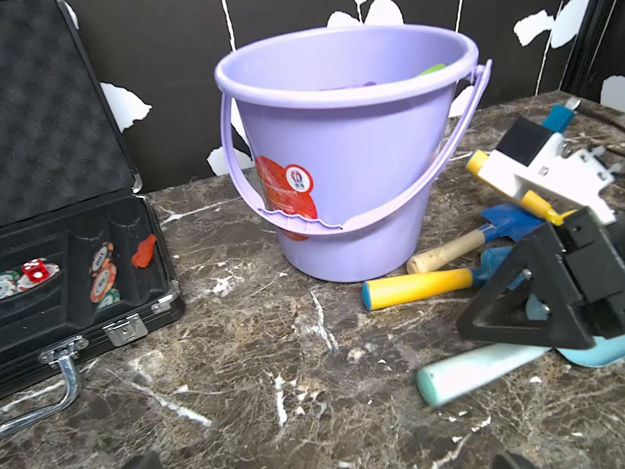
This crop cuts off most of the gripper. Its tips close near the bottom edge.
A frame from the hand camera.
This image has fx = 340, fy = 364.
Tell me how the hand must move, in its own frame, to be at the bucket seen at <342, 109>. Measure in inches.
right 0.4 in; up 3.1 in; forward 6.9 in
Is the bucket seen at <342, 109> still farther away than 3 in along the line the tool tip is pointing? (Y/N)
Y
